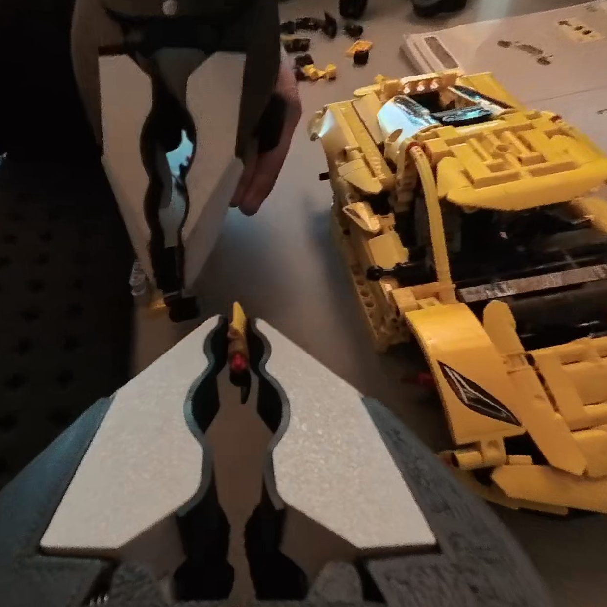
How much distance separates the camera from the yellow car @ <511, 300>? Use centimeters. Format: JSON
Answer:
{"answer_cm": 18.0}
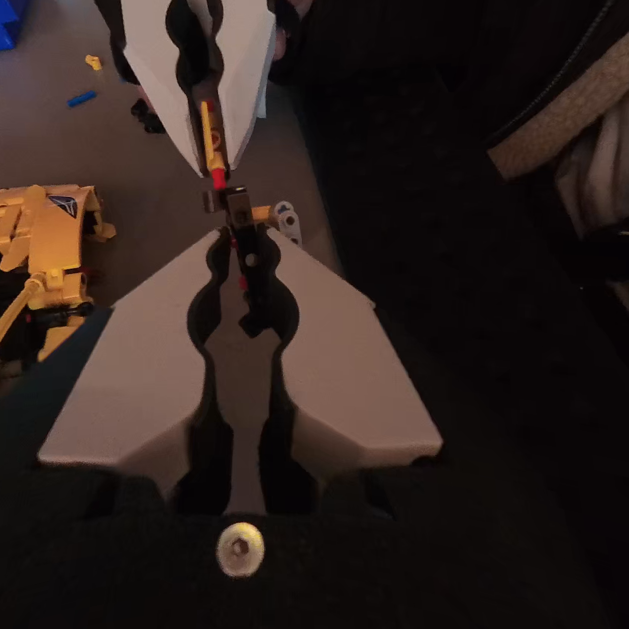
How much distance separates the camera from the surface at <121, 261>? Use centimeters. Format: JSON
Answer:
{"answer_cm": 22.9}
